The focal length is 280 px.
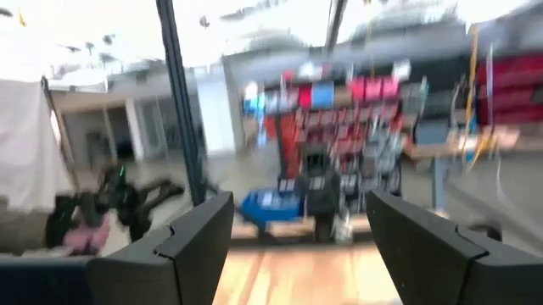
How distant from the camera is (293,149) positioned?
2.761 metres

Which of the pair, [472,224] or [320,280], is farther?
[472,224]

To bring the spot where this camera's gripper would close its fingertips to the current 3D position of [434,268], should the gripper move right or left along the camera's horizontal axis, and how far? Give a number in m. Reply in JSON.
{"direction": "right", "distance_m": 0.030}

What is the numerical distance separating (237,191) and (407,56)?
3.500 metres

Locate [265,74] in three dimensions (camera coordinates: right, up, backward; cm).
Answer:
(-14.4, 144.7, -498.3)

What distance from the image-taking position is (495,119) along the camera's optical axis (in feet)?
14.416

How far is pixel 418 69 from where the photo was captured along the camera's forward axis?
14.622 ft

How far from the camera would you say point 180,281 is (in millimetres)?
61

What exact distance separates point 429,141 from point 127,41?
13.809ft

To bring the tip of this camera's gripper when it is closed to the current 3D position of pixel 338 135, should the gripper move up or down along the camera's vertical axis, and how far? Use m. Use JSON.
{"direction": "up", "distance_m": 0.187}

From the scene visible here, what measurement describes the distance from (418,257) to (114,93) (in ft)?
18.494

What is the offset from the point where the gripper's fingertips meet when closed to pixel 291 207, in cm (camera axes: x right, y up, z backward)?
(15.1, -45.5, -230.4)

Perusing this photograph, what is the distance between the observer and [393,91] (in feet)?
7.358

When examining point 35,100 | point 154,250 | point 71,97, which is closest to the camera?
point 154,250

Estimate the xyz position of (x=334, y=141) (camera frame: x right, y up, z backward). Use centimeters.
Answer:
(54.5, 11.0, -242.0)

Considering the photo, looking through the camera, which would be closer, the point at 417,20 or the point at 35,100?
the point at 35,100

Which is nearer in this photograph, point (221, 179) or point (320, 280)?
point (320, 280)

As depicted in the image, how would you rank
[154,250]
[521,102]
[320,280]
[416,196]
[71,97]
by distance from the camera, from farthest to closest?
[71,97] > [521,102] > [416,196] > [320,280] > [154,250]

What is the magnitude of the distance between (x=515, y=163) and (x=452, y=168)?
0.843 meters

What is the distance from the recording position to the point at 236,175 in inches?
197.81

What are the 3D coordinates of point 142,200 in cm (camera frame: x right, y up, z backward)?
(-44.0, -15.5, -91.6)

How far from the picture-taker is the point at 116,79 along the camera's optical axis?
4796 millimetres

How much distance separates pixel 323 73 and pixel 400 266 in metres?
4.954

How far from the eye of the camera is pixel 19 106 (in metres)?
2.037

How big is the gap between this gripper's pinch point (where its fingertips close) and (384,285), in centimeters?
60.8

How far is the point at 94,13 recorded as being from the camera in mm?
3545

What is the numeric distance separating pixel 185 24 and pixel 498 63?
16.635 feet
